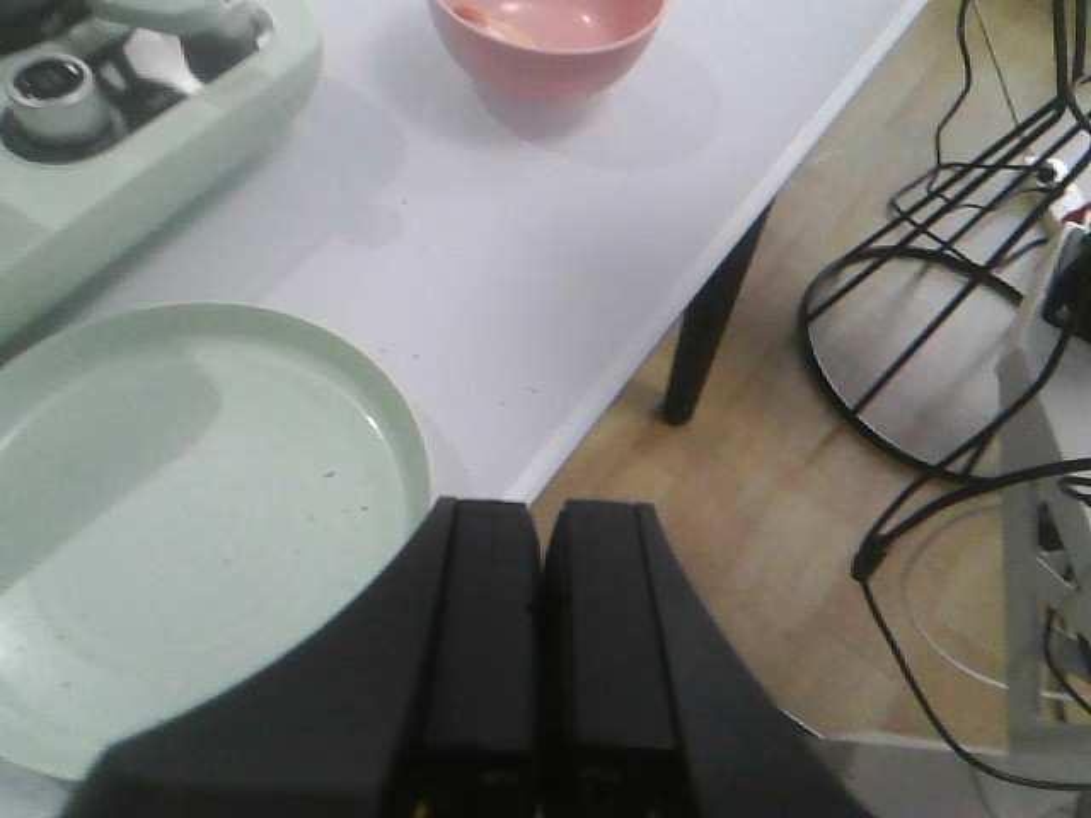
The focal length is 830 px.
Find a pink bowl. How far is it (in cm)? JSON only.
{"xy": [539, 72], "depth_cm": 43.3}
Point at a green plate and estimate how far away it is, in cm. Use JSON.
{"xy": [213, 467], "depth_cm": 33.3}
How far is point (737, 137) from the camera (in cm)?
49.4
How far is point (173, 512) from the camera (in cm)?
32.1
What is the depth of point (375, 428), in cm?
35.0
